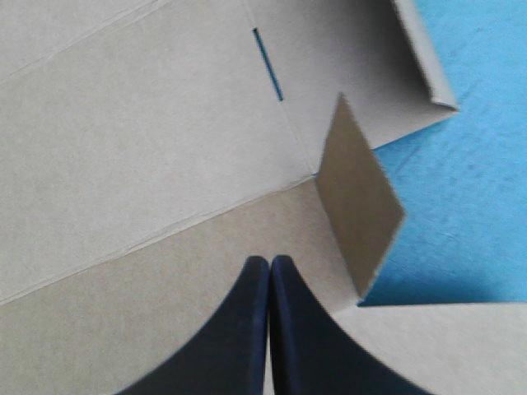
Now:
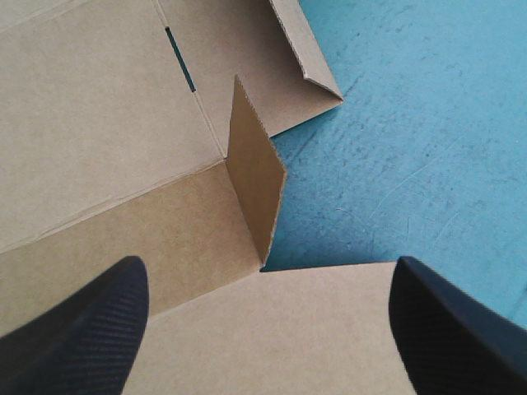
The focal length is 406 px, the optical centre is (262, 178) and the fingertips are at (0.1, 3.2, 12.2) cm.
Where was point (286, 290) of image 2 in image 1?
[387, 327]
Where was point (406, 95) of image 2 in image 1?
out of view
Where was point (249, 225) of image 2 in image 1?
[343, 253]
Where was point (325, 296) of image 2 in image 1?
[430, 335]
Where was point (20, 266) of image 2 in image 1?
[109, 281]
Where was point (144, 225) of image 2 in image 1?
[230, 245]
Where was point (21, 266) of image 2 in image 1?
[111, 281]
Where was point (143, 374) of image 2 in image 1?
out of view
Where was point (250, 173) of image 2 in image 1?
[351, 201]
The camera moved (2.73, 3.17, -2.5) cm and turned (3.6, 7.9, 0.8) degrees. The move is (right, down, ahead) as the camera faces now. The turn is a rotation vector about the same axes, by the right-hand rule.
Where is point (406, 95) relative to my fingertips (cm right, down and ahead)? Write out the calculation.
Same point in image 1: out of view, so can't triangulate
Depth by eye ≈ 32.7 cm
Right of the camera = (x - centre x) · depth / focal length = (406 - 262) · 32.7 / 406 = 11.6 cm
Down from the camera = (y - centre y) · depth / focal length = (95 - 178) · 32.7 / 406 = -6.7 cm
From the fingertips = (right, down, depth) - fingertips = (11.6, -6.7, 32.7) - (0.1, 3.2, 12.2) = (11.5, -9.9, 20.5) cm
Is that point where the fingertips would close? no
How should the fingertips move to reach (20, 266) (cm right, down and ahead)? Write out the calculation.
Same point in image 1: (109, 281)
Lens distortion: small
Without the rotation = (109, 281) rotated by (-3.6, -7.9, -0.8) degrees = (39, 319)
Shift in y = 319 - 266 = 53 px
Pixels from centre = 319 - 178 = 141 px
Depth = (focal length · move down - pixels from centre · move ahead) / shift = (406 · 3.17 - 141 · (-2.5)) / 53 = (1287.02 - (-352.5)) / 53 = 1639.52 / 53 = 30.9 cm
Right of the camera ≈ -18.2 cm
Down from the camera ≈ 6.6 cm
From the fingertips = (right, down, depth) - fingertips = (-18.2, 6.6, 30.9) - (0.1, 3.2, 12.2) = (-18.3, 3.4, 18.7) cm
Is that point where the fingertips would close? no
